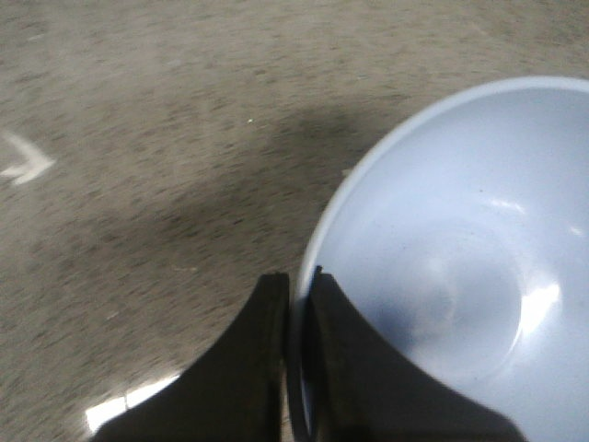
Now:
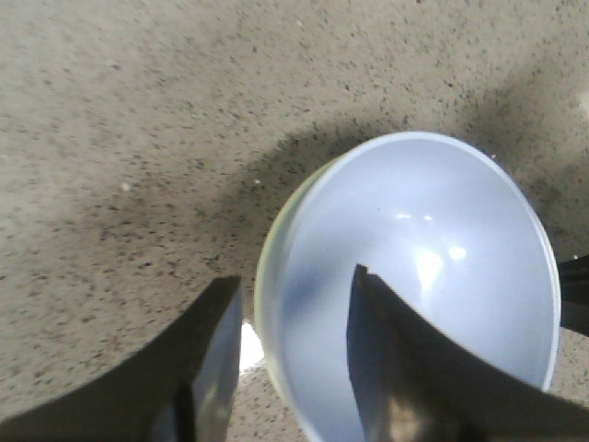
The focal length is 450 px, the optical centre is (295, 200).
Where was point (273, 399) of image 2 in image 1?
hidden
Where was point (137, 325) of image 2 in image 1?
hidden
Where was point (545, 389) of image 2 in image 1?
out of view
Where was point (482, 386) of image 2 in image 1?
on the gripper
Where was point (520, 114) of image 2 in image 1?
out of view
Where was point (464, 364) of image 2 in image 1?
on the gripper
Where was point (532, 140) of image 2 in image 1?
out of view
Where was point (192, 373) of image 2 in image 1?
on the gripper
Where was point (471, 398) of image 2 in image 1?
on the gripper
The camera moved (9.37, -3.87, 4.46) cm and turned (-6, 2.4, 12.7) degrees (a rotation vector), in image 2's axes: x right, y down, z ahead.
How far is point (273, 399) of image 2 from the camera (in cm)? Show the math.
Same point in image 1: hidden, so can't triangulate
Estimated depth ≈ 22.7 cm
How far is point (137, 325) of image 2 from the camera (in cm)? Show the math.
Same point in image 1: hidden, so can't triangulate
Estimated depth ≈ 21.8 cm
